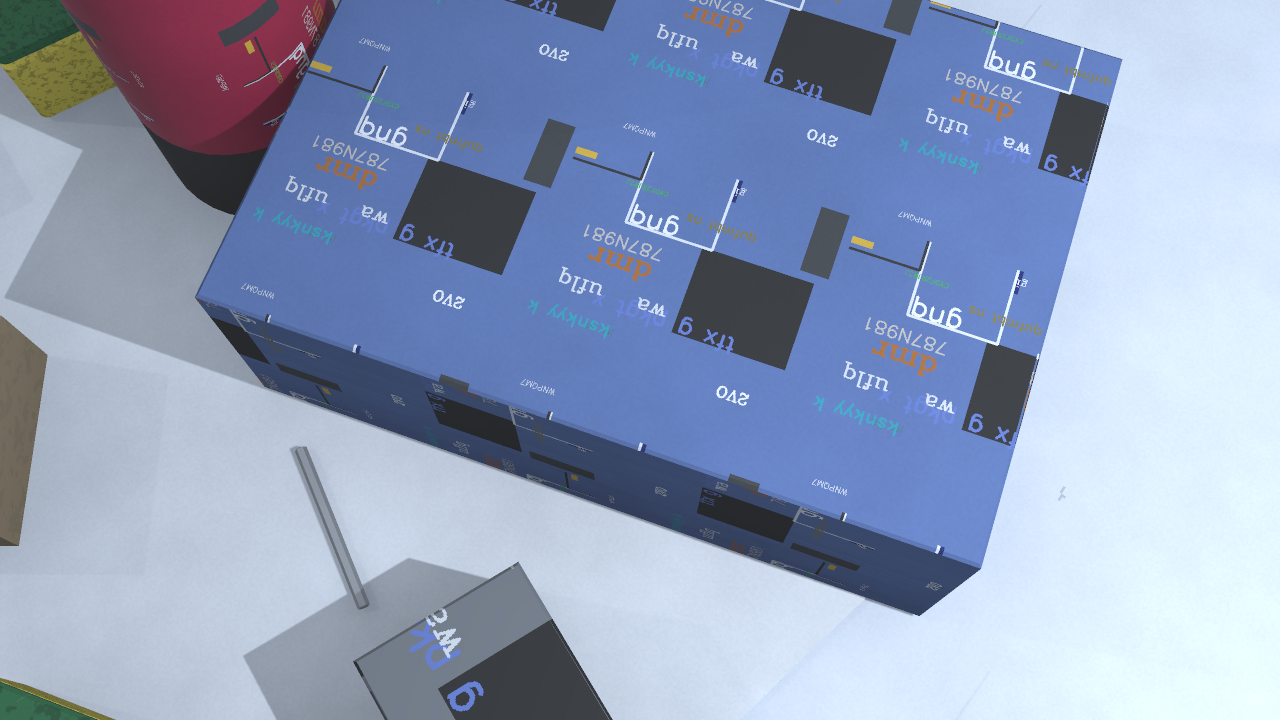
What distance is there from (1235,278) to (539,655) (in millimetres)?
230

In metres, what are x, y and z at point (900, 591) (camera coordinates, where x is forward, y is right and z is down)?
(0.358, 0.065, 0.058)

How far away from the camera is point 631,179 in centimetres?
34.0

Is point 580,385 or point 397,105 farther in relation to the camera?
point 397,105

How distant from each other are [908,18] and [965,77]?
2.1 centimetres

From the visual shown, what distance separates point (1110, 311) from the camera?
1.336 feet

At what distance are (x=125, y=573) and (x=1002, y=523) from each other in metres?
0.24

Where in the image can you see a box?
(683, 258)

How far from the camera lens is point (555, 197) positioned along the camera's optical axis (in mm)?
338

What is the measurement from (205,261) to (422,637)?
0.457ft

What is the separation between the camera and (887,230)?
1.104 feet

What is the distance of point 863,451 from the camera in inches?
12.55

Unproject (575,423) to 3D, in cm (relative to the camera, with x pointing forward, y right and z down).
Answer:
(32.0, -1.5, 1.4)

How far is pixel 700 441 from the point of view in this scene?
0.32 m

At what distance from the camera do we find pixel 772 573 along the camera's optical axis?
380 mm

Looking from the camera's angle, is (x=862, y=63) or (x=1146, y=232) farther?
(x=1146, y=232)

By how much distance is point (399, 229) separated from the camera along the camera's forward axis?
1.099 feet
